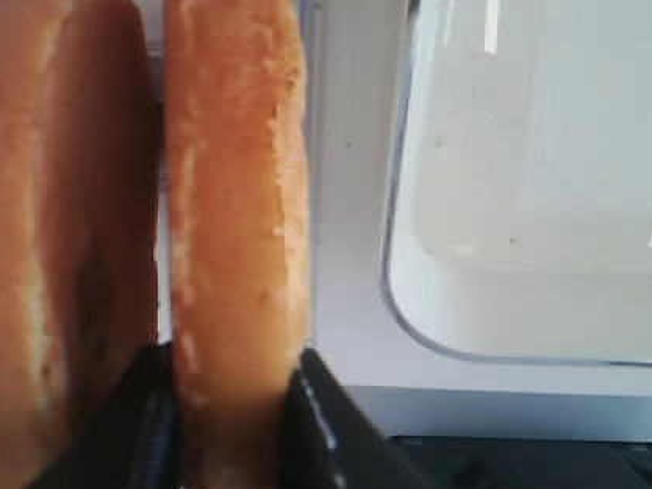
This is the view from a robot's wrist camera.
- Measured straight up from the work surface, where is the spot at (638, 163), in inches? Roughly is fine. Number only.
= 0
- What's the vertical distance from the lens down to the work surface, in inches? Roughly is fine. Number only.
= 7
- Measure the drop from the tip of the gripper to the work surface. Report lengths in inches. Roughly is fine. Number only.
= 3
